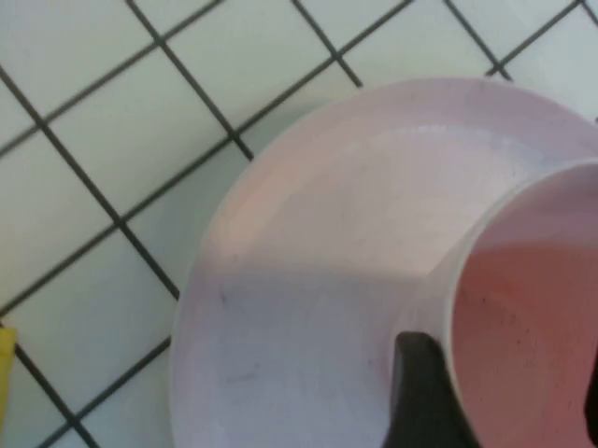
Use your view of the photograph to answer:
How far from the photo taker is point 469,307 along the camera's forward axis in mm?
209

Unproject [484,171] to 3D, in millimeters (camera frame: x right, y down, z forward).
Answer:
(76, -24, 236)

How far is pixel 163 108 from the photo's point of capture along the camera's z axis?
225 mm

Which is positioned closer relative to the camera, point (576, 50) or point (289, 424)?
point (289, 424)

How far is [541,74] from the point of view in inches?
10.24

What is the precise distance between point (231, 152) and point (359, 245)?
0.206ft

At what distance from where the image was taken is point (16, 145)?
21.1 cm

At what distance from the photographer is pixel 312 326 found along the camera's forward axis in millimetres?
214

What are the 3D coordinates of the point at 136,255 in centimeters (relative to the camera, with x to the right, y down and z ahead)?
(-6.1, 1.0, 21.2)

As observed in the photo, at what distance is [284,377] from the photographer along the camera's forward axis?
20.9 cm

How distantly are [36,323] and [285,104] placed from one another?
0.413 feet

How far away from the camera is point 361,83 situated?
24.2 centimetres

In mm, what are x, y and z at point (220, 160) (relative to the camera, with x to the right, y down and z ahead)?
(-32, -28, 225)

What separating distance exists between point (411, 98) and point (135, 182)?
11.3 centimetres

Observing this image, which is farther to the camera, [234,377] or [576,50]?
[576,50]

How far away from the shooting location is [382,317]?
22.0 cm

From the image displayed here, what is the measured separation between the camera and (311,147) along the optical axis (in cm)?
22.4

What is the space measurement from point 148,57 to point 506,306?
0.550 feet

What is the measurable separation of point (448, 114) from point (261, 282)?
103 mm

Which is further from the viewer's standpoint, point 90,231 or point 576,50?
point 576,50

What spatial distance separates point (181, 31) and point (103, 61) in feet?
0.11
